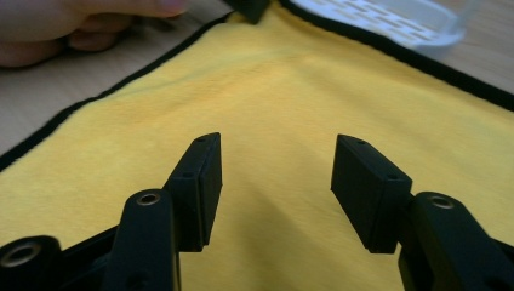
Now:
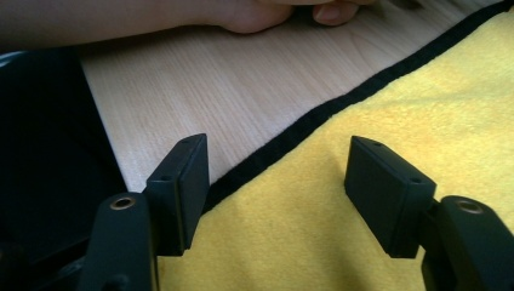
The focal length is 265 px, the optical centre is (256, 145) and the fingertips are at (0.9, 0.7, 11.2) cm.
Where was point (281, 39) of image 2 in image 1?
[57, 67]
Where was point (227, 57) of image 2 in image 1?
[5, 88]
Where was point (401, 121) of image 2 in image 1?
[127, 106]
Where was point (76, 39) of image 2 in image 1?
out of view
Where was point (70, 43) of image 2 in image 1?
out of view
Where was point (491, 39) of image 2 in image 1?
[211, 42]
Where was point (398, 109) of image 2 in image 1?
[125, 98]
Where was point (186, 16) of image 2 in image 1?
out of view
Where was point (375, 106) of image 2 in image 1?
[109, 99]
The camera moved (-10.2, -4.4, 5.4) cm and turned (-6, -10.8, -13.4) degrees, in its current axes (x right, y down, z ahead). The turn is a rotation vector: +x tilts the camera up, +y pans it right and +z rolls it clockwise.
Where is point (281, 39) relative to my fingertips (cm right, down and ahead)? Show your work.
Same point in image 1: (57, 67)
Lens distortion: small
With the camera's turn undone = (57, 67) rotated by (6, 10.8, 13.4) degrees = (143, 10)
Disparity in x = 143 − 281 = -138 px
Pixels from centre = 143 − 256 = -113 px
Depth = (focal length × move right − pixels from centre × move ahead) ÷ disparity = (265 × (-10.2) − (-113) × 5.4) ÷ (-138) = (-2703 − (-610.2)) ÷ (-138) = -2092.8 ÷ (-138) = 15.2 cm
Right of the camera = (x − centre x) × depth ÷ focal length = (281 − 256) × 15.2 ÷ 265 = 1.4 cm
Down from the camera = (y − centre y) × depth ÷ focal length = (39 − 145) × 15.2 ÷ 265 = -6.1 cm
Offset = (right, down, depth) − fingertips = (1.4, -6.1, 15.2) − (0.9, 0.7, 11.2) = (0.5, -6.8, 4.0) cm
Between the fingers? no
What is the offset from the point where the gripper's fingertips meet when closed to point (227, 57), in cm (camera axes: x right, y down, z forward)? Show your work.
Same point in image 1: (5, 88)
Lens distortion: small
With the camera's turn undone = (5, 88) rotated by (6, 10.8, 13.4) degrees = (99, 22)
Disparity in x = 99 − 227 = -128 px
Pixels from centre = 99 − 256 = -157 px
Depth = (focal length × move right − pixels from centre × move ahead) ÷ disparity = (265 × (-10.2) − (-157) × 5.4) ÷ (-128) = (-2703 − (-847.8)) ÷ (-128) = -1855.2 ÷ (-128) = 14.5 cm
Right of the camera = (x − centre x) × depth ÷ focal length = (227 − 256) × 14.5 ÷ 265 = -1.6 cm
Down from the camera = (y − centre y) × depth ÷ focal length = (57 − 145) × 14.5 ÷ 265 = -4.8 cm
Offset = (right, down, depth) − fingertips = (-1.6, -4.8, 14.5) − (0.9, 0.7, 11.2) = (-2.5, -5.5, 3.3) cm
Between the fingers? no
